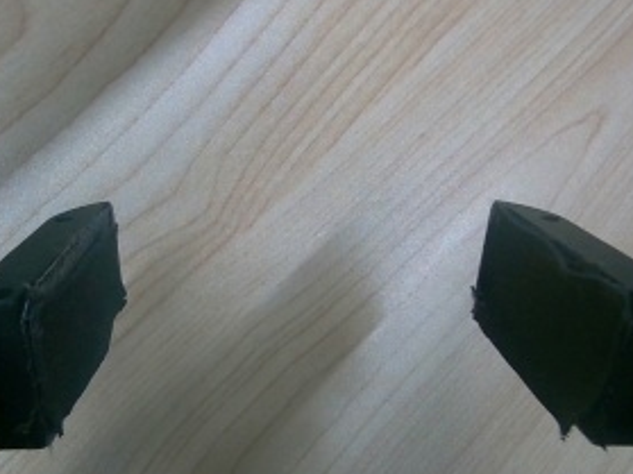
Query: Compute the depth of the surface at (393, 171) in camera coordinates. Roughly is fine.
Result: That's 13 cm.
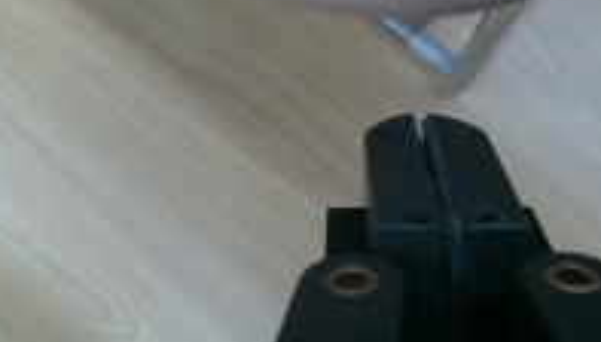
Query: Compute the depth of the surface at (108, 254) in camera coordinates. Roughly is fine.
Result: That's 33 cm.
